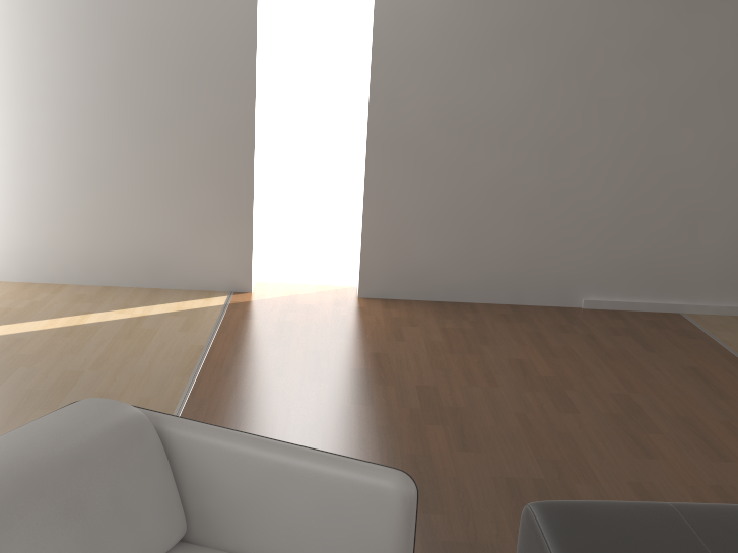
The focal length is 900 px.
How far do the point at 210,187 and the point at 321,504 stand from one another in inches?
157

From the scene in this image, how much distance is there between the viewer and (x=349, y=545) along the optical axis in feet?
6.63

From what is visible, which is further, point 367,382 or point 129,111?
point 129,111

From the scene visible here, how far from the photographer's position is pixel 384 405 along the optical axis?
4121 mm

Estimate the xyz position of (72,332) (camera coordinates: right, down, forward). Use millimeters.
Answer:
(-1621, 306, 4906)

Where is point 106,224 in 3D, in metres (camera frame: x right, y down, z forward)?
(-1.69, -0.33, 5.79)

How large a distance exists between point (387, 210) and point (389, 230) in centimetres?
13

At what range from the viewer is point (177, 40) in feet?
18.2

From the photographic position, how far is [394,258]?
590cm

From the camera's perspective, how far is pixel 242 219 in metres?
5.81

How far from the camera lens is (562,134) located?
5748mm

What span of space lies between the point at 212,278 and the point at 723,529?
4048 mm

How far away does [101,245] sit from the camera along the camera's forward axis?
5819mm

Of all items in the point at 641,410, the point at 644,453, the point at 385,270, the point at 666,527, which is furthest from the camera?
the point at 385,270

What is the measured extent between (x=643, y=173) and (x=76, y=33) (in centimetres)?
363

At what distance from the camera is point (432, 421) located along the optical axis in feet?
13.0

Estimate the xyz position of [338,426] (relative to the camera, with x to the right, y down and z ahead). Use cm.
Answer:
(-13, 65, 385)

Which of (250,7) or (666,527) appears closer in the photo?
(666,527)

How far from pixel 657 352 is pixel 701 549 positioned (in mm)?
2939

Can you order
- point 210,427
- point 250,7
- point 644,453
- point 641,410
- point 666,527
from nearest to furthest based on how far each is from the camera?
1. point 210,427
2. point 666,527
3. point 644,453
4. point 641,410
5. point 250,7

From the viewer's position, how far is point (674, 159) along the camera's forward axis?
5811 millimetres

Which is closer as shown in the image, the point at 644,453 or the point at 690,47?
the point at 644,453

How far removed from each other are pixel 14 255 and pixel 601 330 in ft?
12.3
